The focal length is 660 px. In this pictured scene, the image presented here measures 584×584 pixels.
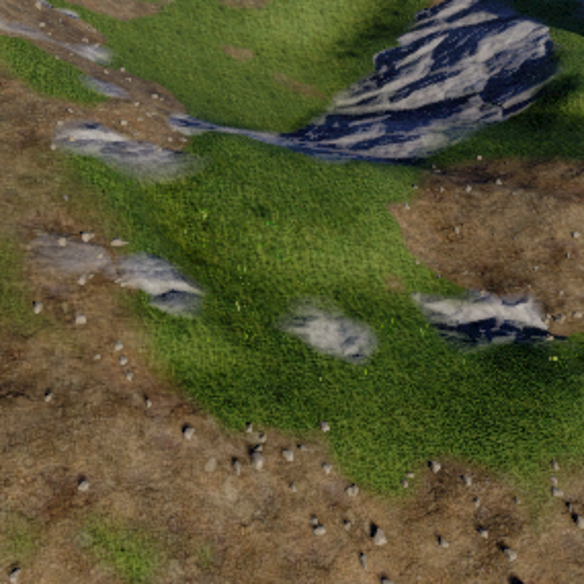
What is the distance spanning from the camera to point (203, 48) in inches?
1346

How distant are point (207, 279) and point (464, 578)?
983 cm

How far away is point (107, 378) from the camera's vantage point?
15.7 m

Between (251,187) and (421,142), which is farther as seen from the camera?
(421,142)

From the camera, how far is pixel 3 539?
12.8 m

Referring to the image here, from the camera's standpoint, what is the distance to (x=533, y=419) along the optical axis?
1896cm

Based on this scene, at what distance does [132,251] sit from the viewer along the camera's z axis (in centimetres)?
1875

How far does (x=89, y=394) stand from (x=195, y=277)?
19.0ft

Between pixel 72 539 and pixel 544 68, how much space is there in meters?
30.1

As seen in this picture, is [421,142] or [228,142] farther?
[421,142]

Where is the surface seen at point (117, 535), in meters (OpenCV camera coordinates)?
(-3.50, 4.62, 13.78)

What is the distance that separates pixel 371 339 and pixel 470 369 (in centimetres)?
281

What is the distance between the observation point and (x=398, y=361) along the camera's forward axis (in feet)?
65.0

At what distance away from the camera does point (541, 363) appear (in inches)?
809

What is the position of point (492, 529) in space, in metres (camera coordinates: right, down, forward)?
(4.46, 5.18, 17.01)

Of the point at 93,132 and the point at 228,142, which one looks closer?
the point at 93,132

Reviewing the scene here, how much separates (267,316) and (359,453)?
15.3 ft

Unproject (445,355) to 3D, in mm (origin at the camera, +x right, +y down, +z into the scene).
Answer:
(4340, 1621, 20380)

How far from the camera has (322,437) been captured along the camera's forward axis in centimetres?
1724

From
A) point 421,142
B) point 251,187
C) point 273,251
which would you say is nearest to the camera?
point 273,251

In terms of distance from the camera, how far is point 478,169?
91.6 ft

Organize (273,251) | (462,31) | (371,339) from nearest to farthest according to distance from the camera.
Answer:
(371,339) → (273,251) → (462,31)

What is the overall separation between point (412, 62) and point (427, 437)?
83.2 feet
